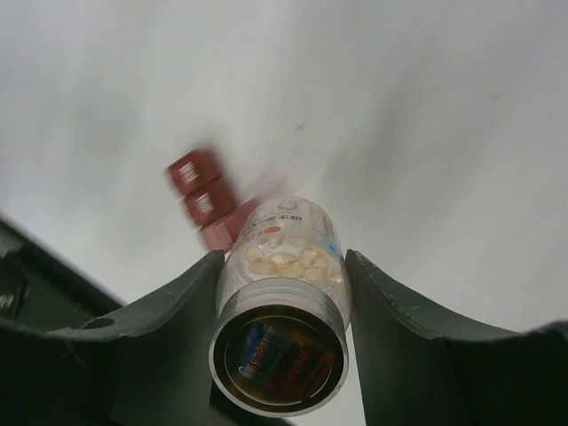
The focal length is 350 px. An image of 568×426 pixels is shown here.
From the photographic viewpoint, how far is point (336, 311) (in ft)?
0.36

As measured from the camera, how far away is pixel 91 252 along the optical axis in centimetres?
36.9

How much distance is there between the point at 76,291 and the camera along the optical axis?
0.40 metres

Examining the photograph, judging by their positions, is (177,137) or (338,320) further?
(177,137)

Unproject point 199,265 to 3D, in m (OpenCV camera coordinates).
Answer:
(-0.030, 0.017, 0.117)

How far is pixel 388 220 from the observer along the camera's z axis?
26.1 centimetres

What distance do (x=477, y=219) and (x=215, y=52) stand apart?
0.23m

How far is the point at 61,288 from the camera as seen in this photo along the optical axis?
0.40 meters

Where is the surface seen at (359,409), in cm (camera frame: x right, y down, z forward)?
(6.4, 17.1, 30.4)

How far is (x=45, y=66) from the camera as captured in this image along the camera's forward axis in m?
0.34

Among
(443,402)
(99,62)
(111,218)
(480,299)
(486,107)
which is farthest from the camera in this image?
(111,218)

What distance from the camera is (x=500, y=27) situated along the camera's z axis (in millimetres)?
213

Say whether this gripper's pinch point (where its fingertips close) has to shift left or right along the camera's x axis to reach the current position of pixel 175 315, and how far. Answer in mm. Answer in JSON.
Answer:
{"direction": "left", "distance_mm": 25}

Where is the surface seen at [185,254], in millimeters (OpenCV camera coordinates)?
(-98, 37, 330)

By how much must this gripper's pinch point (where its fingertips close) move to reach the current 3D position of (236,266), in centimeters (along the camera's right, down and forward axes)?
(-1.7, 0.1, -2.8)

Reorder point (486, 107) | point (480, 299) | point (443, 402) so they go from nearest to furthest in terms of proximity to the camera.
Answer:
point (443, 402) < point (486, 107) < point (480, 299)

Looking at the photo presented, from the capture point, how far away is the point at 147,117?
0.31 meters

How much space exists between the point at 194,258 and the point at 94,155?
0.472 ft

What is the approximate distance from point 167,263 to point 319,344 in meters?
0.27

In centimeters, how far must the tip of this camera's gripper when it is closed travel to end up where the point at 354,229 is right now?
13.3

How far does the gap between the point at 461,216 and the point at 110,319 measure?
234 millimetres

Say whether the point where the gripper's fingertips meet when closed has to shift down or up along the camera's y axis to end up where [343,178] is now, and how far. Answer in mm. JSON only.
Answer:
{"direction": "up", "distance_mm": 45}

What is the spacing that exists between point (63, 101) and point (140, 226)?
0.475 feet

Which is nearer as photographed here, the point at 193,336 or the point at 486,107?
the point at 193,336

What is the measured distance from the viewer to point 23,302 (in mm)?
414

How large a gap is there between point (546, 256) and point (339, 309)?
198 millimetres

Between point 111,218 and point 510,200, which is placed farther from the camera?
point 111,218
